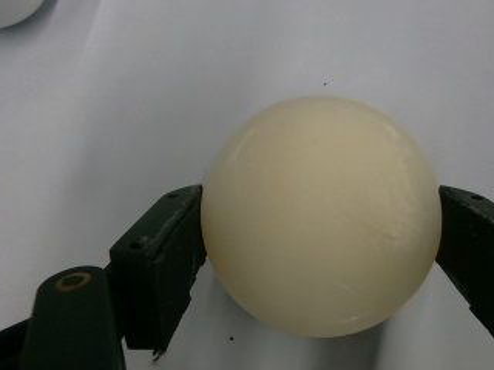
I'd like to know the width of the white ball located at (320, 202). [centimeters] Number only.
5.7
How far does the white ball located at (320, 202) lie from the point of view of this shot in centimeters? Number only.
7.6
